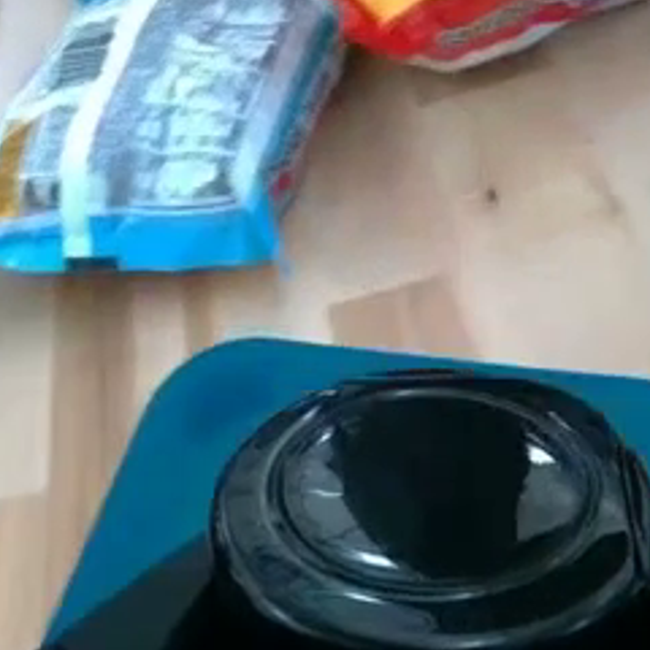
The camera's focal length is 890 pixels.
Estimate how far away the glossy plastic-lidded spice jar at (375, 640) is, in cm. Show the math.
True size ≈ 3.3 cm
Edges: (239, 640), (613, 640)
Size in pixels = 613 - 239 = 374 px
Distance from the camera = focal length × true size / size in pixels = 890 × 3.3 / 374 = 7.9 cm
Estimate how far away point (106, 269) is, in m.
0.29
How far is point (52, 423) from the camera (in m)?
0.26
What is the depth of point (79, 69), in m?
0.29
